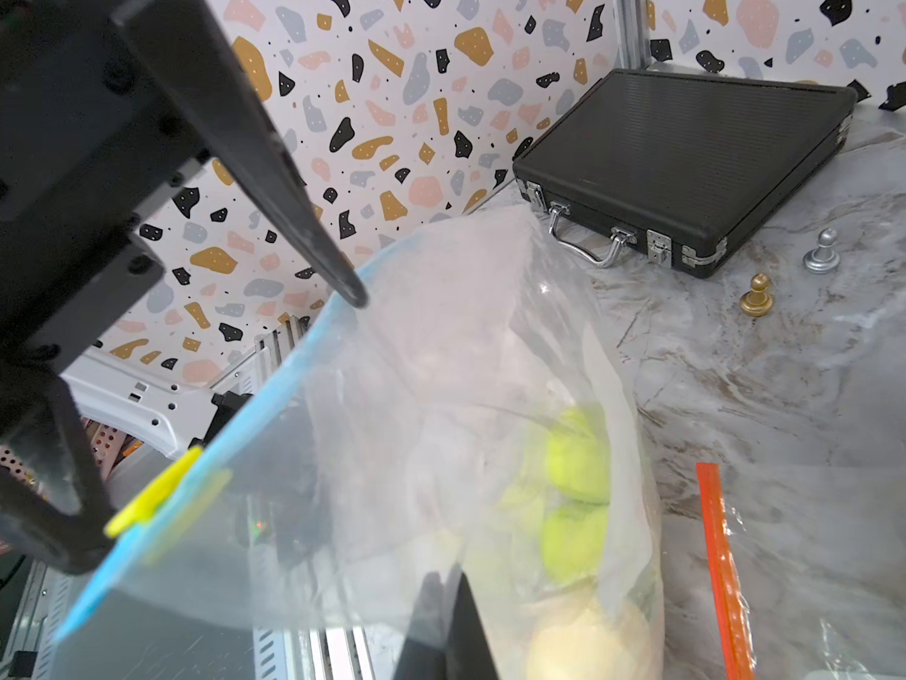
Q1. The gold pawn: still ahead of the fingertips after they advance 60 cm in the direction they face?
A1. no

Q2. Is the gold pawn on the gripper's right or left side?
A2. right

